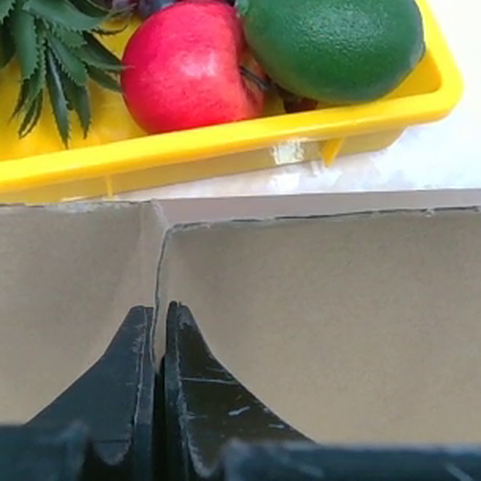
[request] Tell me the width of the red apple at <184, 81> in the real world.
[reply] Around 6.6 cm
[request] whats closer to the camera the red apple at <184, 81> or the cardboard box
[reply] The cardboard box
